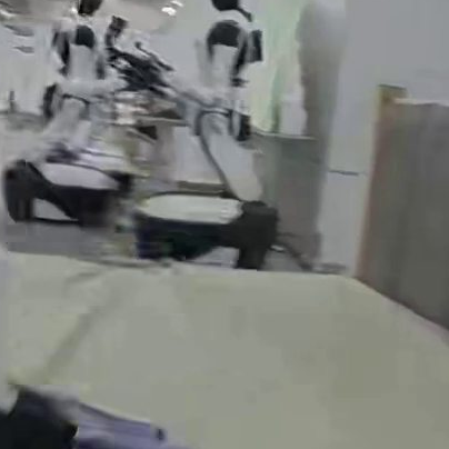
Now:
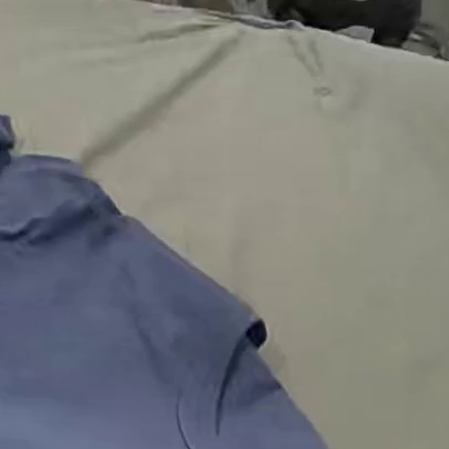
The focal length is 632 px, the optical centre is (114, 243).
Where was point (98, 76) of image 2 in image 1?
[4, 330]
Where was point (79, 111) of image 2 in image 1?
out of view
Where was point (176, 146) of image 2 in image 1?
[84, 388]
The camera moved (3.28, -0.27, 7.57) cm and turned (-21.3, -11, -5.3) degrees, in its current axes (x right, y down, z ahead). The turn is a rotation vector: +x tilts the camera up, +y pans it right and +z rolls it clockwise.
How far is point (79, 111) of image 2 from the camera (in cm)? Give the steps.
Match in image 1: out of view, so can't triangulate
Estimated depth ≈ 54.8 cm
